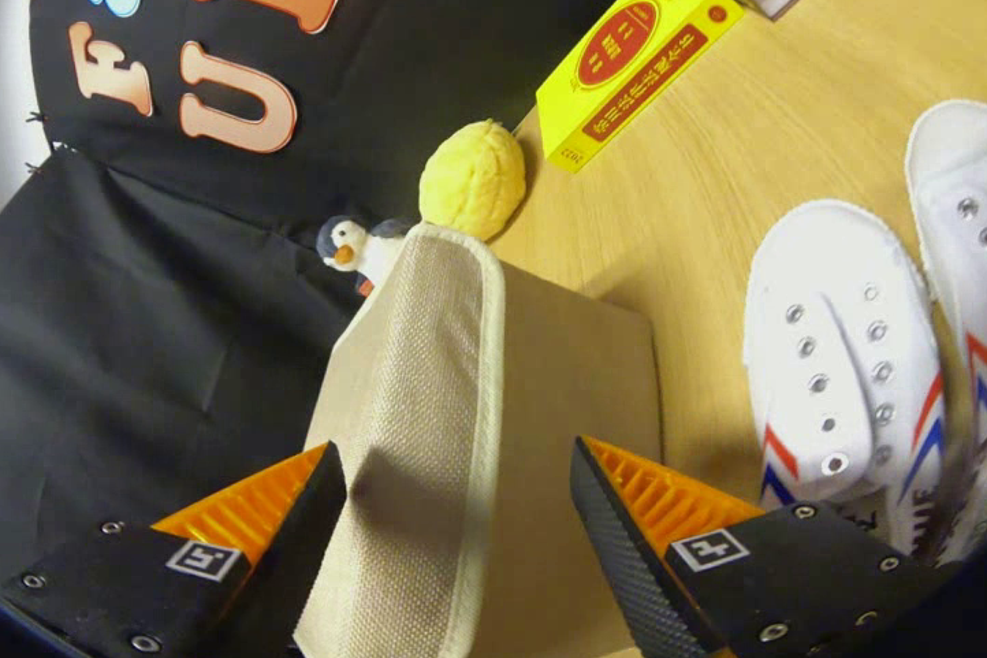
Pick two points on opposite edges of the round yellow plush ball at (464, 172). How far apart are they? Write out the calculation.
True span ≈ 12.5 cm
Opposite edges: (427, 160), (523, 193)
Span in pixels = √((523 - 427)² + (193 - 160)²) = 102 px
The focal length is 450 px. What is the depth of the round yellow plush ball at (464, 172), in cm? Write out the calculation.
Distance from the camera = focal length × true span / span in pixels = 450 × 12.5 / 102 = 55.1 cm
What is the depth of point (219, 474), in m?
0.888
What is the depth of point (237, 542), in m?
0.076
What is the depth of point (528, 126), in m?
0.642
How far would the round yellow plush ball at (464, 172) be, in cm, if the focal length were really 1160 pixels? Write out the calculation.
Distance from the camera = focal length × true span / span in pixels = 1160 × 12.5 / 102 = 142.2 cm
